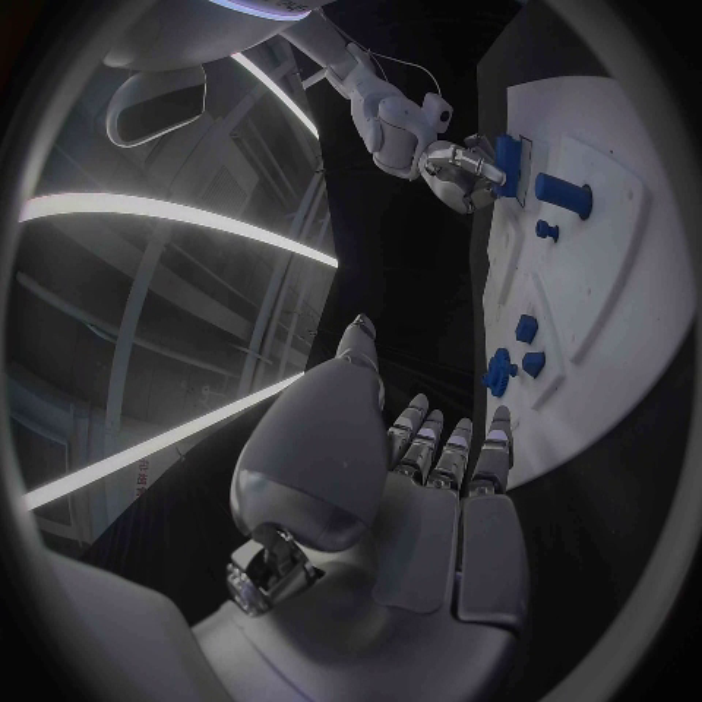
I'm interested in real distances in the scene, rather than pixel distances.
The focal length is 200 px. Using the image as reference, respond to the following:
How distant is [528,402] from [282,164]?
3.425m

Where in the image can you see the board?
[614,293]

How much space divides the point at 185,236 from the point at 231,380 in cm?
150.6

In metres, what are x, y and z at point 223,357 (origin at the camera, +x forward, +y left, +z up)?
(2.097, 1.584, -0.058)

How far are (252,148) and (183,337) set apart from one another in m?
2.196

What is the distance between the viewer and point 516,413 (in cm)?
18.0

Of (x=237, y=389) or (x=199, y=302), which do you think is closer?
(x=199, y=302)

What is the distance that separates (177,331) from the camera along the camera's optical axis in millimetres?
1646

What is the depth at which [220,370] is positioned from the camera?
6.876ft

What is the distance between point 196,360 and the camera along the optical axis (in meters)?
1.857

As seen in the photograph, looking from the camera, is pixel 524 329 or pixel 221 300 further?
pixel 221 300

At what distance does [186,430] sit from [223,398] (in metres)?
0.829

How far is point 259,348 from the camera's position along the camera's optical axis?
227.9 cm

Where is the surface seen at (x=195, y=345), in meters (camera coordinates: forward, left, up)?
(1.822, 1.793, 0.052)

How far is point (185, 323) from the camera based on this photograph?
1.695m

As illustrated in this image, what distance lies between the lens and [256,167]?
2.119 m

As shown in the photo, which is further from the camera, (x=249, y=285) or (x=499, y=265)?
(x=249, y=285)

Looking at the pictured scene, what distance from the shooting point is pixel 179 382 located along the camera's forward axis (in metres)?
1.809
